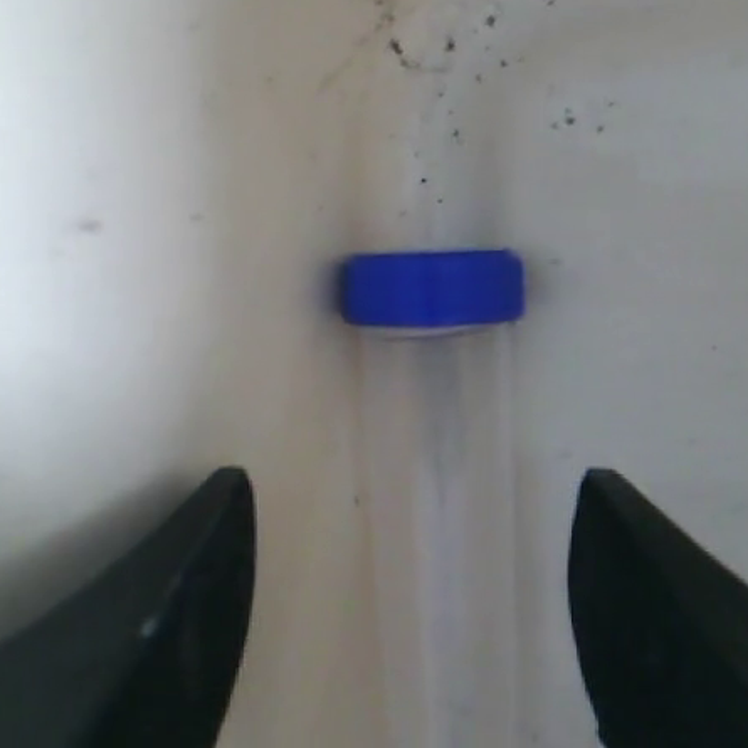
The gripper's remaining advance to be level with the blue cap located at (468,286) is 25 millimeters.
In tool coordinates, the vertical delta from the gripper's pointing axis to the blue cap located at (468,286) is 29 millimeters up.
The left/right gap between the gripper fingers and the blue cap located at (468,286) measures 9 millimeters right.
